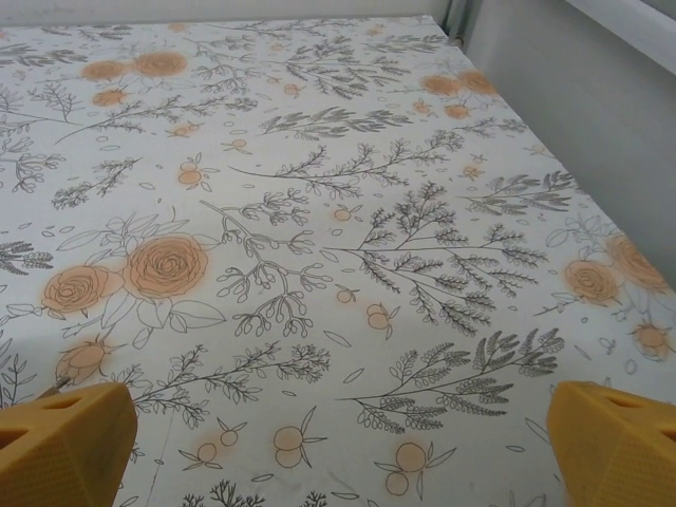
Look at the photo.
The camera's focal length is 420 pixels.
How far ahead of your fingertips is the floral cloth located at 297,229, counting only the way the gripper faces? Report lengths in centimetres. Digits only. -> 14.2
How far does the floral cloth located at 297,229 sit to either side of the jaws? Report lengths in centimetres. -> left by 2.3
